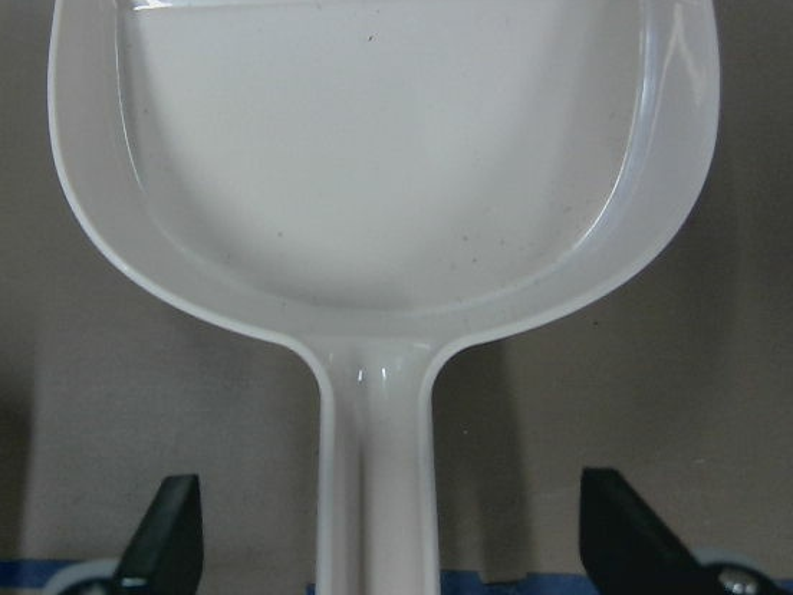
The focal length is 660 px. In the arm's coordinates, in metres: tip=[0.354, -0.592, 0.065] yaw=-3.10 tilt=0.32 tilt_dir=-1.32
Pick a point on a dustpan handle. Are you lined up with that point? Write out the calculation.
Dustpan handle: at (369, 480)
Going straight down, the gripper lands at: (387, 478)
Offset right in the image ~ -0.005 m
Offset up in the image ~ 0.000 m
Image right, in the arm's axes = (cos(yaw), sin(yaw)) = (cos(-3.10), sin(-3.10)) = (-0.999, -0.042)
Image up, in the arm's axes = (-sin(yaw), cos(yaw)) = (0.042, -0.999)
Move = offset right * image right + offset up * image up = -0.005 * (-0.999, -0.042) + 0.000 * (0.042, -0.999) = (0.005, 0.000) m
Goal = tip + move = (0.354, -0.592) + (0.005, 0.000) = (0.359, -0.592) m
Length of the move = sqrt(0.005**2 + 0.000**2) = 0.005 m
Lined up (within 0.02 m)? 0.005 < 0.02, so yes
